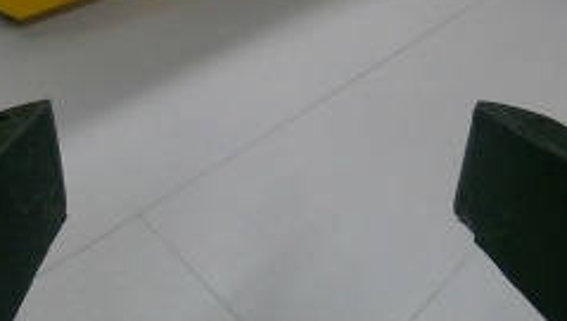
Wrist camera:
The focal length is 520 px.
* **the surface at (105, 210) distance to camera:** 18.3 centimetres.
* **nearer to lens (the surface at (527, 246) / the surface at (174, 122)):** The surface at (527, 246).
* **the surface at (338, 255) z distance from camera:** 18.6 centimetres.
